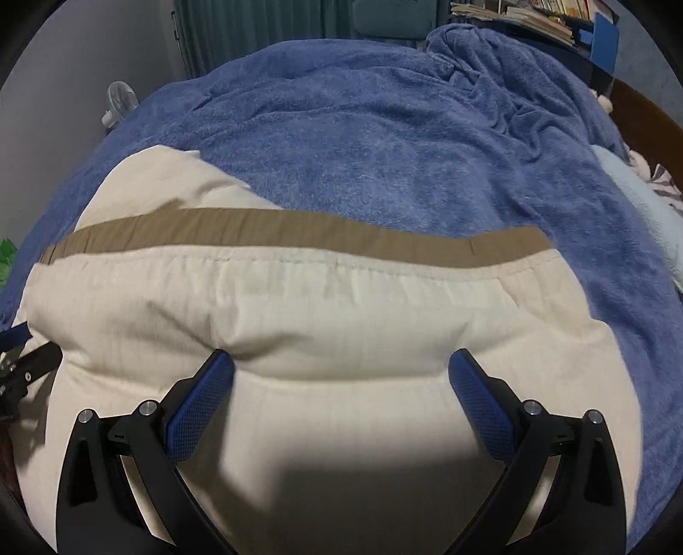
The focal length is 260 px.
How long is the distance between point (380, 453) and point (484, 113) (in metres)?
0.578

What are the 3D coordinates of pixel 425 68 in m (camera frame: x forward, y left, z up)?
(0.456, -0.199, 0.511)

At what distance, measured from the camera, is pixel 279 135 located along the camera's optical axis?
13.75 inches

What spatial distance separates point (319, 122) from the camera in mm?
361

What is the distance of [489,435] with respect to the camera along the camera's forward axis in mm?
68

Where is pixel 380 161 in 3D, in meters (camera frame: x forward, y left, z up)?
(0.306, -0.048, 0.150)

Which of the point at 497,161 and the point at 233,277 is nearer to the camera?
the point at 233,277

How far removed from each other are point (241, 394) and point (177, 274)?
2.43 inches

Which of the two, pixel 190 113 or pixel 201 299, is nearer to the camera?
pixel 201 299

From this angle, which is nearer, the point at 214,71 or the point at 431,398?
the point at 431,398

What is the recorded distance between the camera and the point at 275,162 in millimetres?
316

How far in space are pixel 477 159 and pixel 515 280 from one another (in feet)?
0.769

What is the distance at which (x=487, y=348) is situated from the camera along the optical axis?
117 mm

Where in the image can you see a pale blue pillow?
[640, 192]

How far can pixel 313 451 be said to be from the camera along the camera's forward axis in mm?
91

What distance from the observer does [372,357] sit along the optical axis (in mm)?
110

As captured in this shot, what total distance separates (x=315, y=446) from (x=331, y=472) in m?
0.013

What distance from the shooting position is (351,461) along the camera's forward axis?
3.49 inches
